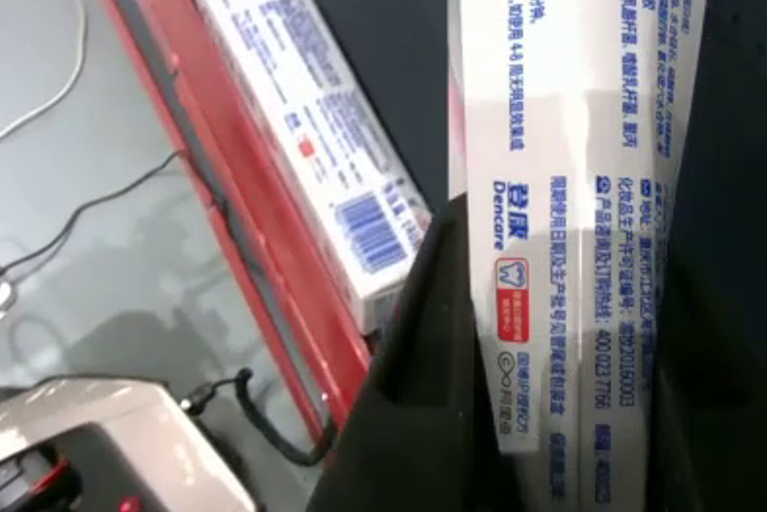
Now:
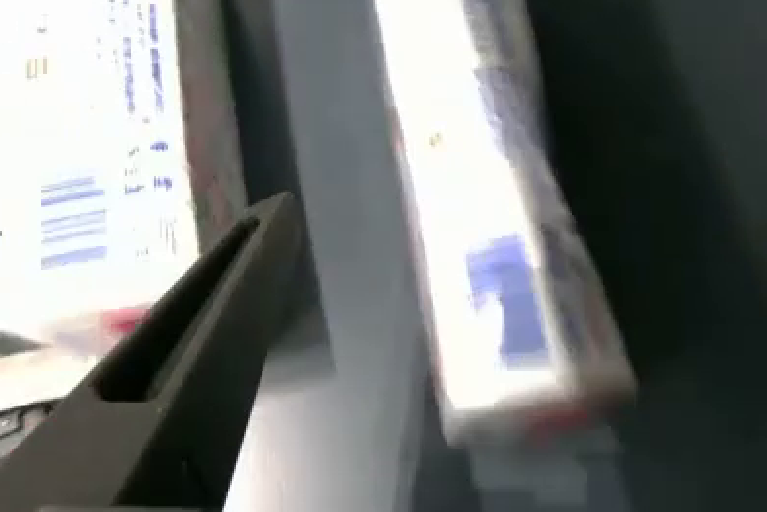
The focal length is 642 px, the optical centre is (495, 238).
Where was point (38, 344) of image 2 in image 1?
[363, 311]
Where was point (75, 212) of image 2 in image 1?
[371, 230]
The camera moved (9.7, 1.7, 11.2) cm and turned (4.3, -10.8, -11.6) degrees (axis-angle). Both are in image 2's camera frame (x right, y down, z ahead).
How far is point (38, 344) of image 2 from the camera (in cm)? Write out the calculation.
Match in image 1: (363, 311)
Lens distortion: small
Without the rotation = (363, 311) rotated by (-4.3, 10.8, 11.6) degrees = (468, 342)
Shift in x = 468 - 38 = 430 px
Pixels from centre = 468 - 495 = -27 px
Depth = (focal length × move right - pixels from centre × move ahead) / shift = (642 × 9.7 - (-27) × 11.2) / 430 = (6227.4 - (-302.4)) / 430 = 6529.8 / 430 = 15.2 cm
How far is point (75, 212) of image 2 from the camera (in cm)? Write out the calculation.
Match in image 1: (371, 230)
Lens distortion: small
Without the rotation = (371, 230) rotated by (-4.3, 10.8, 11.6) degrees = (492, 266)
Shift in x = 492 - 75 = 417 px
Pixels from centre = 492 - 495 = -3 px
Depth = (focal length × move right - pixels from centre × move ahead) / shift = (642 × 9.7 - (-3) × 11.2) / 417 = (6227.4 - (-33.6)) / 417 = 6261 / 417 = 15.0 cm
